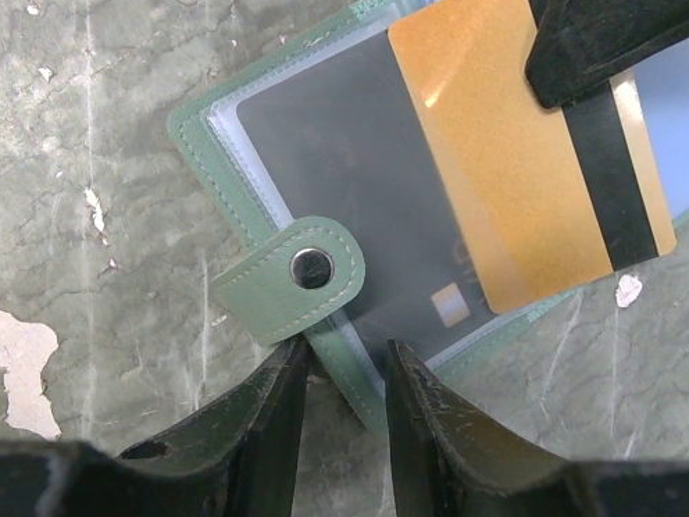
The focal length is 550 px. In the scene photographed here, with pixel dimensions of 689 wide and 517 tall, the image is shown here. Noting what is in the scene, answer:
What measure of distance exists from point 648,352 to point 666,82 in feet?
0.273

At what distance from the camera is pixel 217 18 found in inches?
5.69

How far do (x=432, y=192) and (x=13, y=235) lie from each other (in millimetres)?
109

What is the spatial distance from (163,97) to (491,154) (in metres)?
0.088

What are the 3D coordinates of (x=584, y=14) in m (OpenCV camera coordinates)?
(0.055, -0.056, 0.126)

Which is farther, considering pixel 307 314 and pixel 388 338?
pixel 388 338

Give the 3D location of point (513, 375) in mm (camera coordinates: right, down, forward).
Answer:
(52, 36, 165)

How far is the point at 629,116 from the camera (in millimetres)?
141

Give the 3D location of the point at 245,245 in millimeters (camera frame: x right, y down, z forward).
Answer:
(-26, -3, 144)

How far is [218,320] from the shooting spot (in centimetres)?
14.8

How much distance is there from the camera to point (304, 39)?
14.6cm

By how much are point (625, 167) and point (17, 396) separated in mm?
171

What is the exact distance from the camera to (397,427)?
11.1 cm

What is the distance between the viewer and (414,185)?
14.9 cm

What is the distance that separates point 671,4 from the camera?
115mm

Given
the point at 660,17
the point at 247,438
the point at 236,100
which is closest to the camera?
the point at 247,438

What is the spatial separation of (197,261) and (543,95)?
0.327ft

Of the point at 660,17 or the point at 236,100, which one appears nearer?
the point at 660,17

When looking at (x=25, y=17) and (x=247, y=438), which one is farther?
(x=25, y=17)

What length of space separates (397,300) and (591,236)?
5.6 cm

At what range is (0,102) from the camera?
0.447 ft

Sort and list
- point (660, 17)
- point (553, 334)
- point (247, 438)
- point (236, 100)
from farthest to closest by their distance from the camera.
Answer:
point (553, 334)
point (236, 100)
point (660, 17)
point (247, 438)

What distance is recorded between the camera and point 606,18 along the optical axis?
123 mm
